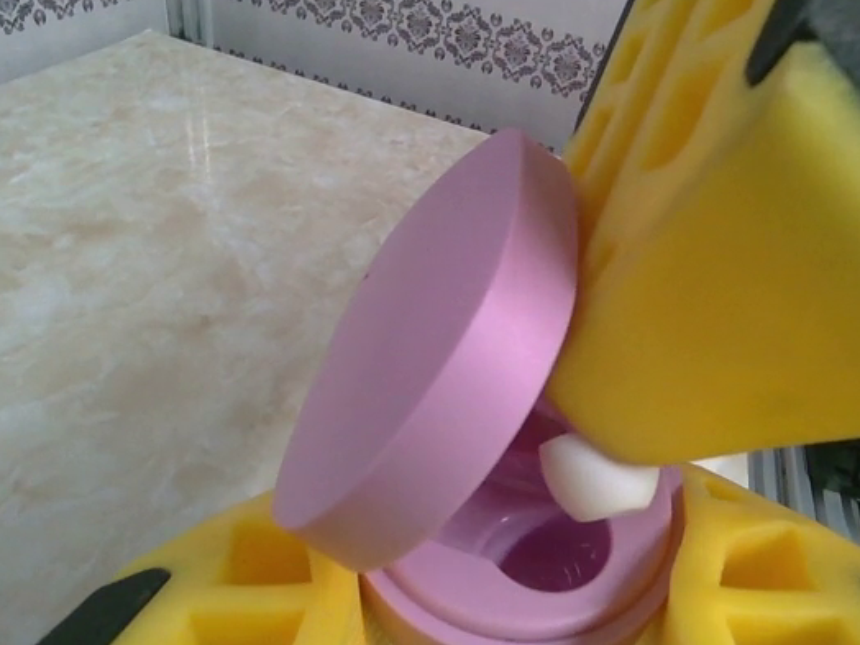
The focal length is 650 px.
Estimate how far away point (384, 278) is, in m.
0.08
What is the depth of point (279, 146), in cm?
60.5
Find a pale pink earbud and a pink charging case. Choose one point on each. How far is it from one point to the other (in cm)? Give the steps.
Pale pink earbud: pixel (604, 475), depth ≈ 6.6 cm
Pink charging case: pixel (535, 593), depth ≈ 6.3 cm
Gap in the image plane ≈ 1.3 cm
Depth gap = 6.6 - 6.3 = 0.3 cm
Distance = sqrt(gap in the image plane^2 + depth gap^2) = sqrt(1.3^2 + 0.3^2) = 1.3 cm
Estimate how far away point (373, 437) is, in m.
0.05
